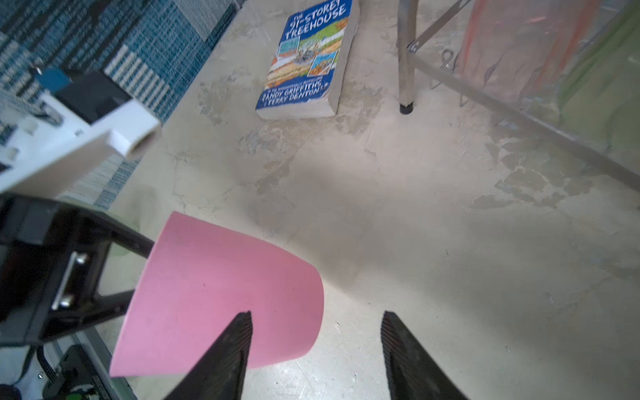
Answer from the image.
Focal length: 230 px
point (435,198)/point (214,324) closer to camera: Point (214,324)
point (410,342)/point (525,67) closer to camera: Point (410,342)
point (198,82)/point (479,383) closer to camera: Point (479,383)
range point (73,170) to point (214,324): 0.124 meters
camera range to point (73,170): 0.136 meters
